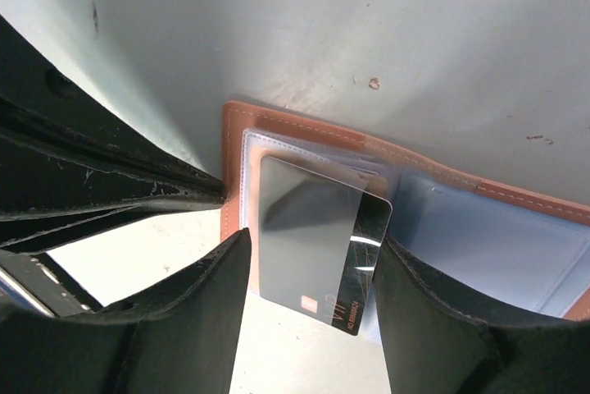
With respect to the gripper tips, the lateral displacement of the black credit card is 6 mm right.
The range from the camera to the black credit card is 144 mm.
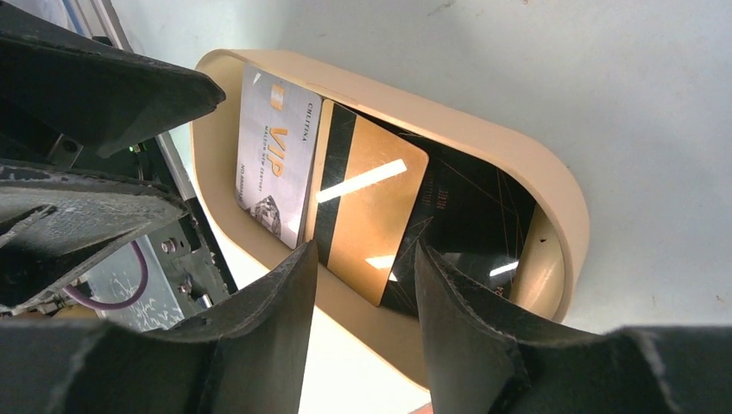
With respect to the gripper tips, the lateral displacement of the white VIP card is 39 mm left.
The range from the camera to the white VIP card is 170 mm.
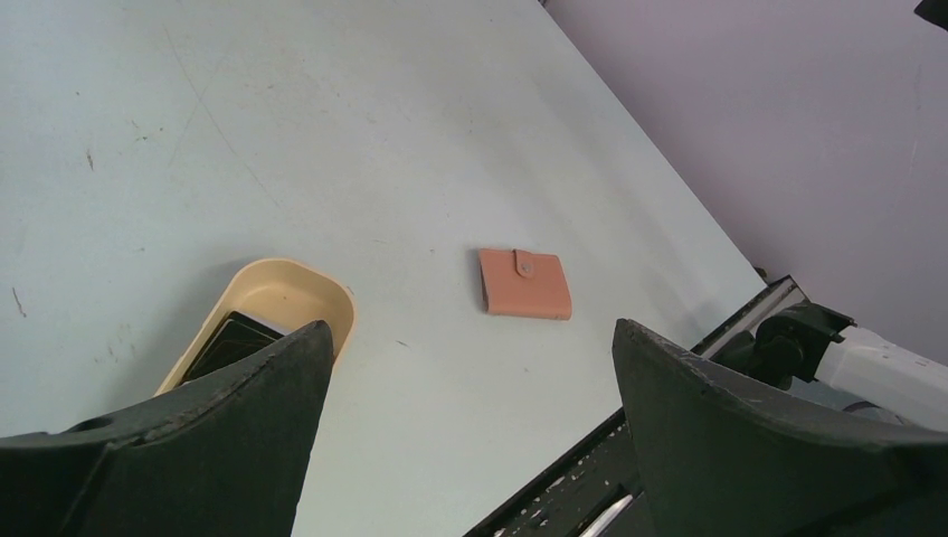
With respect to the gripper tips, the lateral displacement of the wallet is 52 mm right.
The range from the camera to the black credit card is 377 mm.
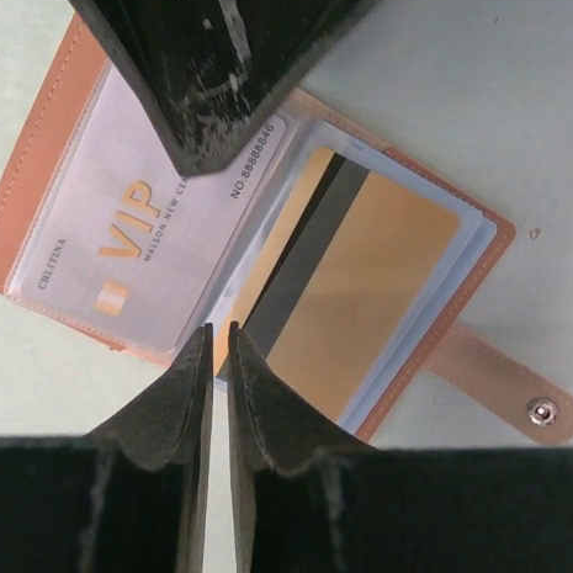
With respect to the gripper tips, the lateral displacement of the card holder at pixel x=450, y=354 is 86 mm right.
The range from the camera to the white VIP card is 171 mm.
